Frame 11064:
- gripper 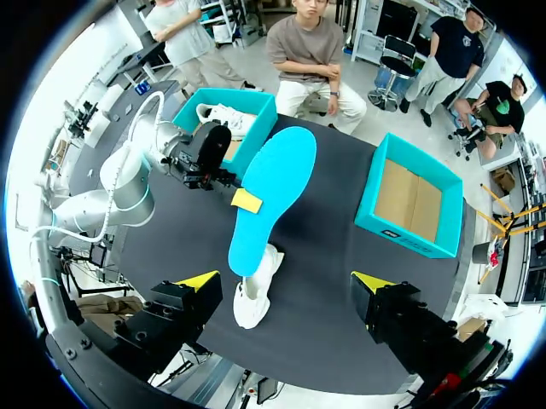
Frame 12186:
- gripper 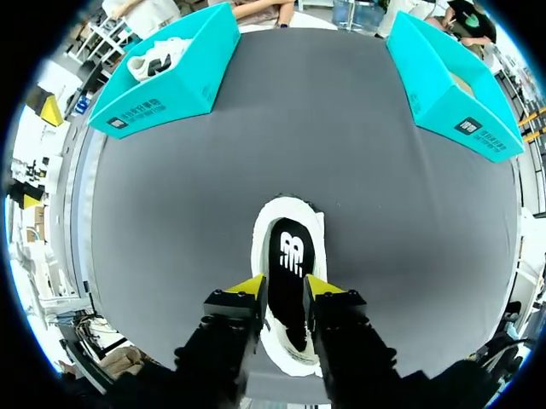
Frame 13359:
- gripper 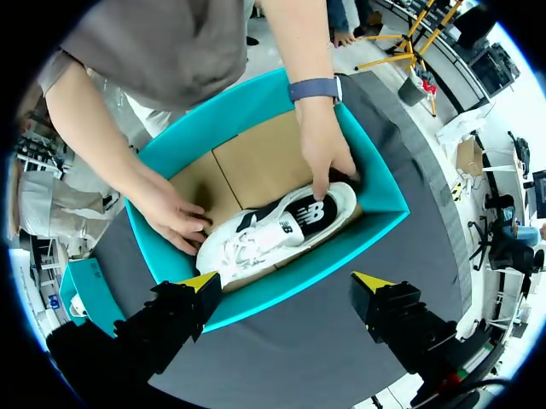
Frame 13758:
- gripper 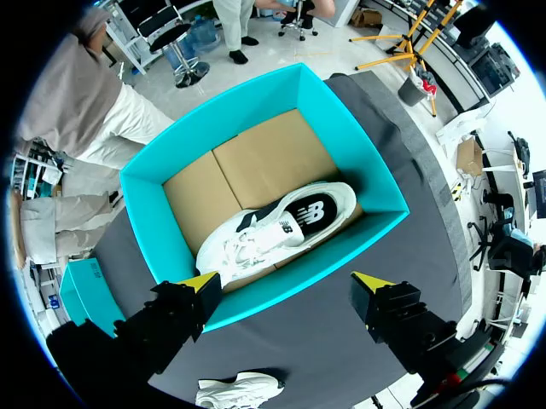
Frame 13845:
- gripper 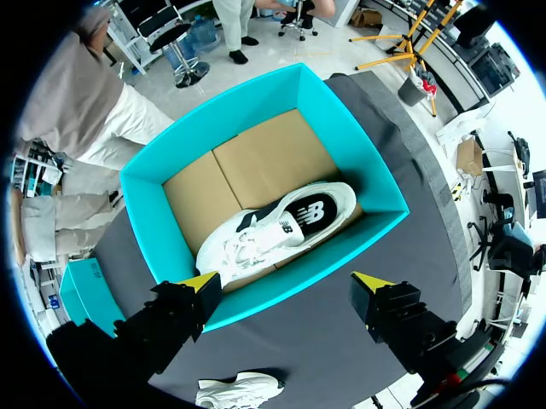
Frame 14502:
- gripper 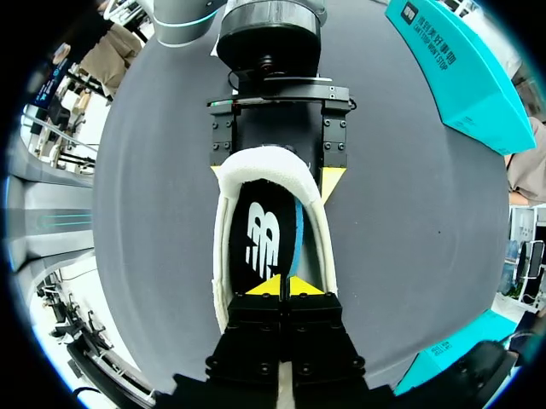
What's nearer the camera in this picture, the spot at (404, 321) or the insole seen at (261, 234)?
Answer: the insole seen at (261, 234)
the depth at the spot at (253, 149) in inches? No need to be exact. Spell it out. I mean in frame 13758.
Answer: fourteen inches
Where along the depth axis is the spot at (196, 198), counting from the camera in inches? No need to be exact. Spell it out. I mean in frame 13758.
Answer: thirteen inches
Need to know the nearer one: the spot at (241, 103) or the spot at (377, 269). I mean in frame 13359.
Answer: the spot at (241, 103)
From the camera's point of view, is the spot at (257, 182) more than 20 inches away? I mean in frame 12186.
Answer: nope
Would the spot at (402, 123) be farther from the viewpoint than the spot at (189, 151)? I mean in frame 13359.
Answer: yep
